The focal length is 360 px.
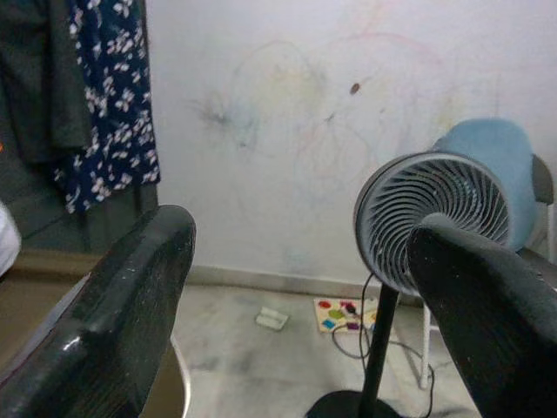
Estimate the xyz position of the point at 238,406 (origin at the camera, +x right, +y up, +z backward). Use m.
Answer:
(-0.116, -0.553, -0.990)

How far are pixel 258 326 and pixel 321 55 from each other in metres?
0.986

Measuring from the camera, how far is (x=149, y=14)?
1207mm

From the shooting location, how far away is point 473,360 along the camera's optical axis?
0.072 meters

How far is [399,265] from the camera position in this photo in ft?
2.083

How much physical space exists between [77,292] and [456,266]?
77mm

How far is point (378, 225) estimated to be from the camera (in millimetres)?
623

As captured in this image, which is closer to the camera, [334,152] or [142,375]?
[142,375]

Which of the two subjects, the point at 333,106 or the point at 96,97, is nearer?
the point at 96,97

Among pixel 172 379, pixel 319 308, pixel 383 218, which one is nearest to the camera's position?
pixel 172 379

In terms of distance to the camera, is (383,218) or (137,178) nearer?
(383,218)

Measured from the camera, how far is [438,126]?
1.244 metres

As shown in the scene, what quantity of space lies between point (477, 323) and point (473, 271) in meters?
0.010

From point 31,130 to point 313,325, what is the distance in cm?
105.1

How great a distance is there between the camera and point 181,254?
87 mm

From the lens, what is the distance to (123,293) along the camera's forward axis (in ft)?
0.197

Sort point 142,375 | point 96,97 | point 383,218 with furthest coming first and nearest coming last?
1. point 96,97
2. point 383,218
3. point 142,375

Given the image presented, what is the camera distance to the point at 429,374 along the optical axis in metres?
1.124

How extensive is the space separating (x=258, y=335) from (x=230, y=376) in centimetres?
19.4

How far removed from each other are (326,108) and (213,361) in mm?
940

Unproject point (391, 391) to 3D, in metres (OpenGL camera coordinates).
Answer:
(0.337, -0.545, -1.053)

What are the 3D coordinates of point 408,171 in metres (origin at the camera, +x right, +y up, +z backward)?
(0.220, 0.066, -0.596)

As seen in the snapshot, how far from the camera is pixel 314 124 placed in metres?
1.280
